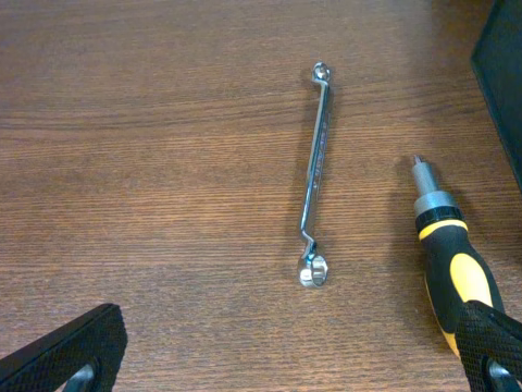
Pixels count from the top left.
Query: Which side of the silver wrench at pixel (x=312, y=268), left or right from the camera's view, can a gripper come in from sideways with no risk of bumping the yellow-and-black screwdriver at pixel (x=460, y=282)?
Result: left
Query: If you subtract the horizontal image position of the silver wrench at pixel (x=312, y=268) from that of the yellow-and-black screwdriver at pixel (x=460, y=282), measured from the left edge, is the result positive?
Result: yes
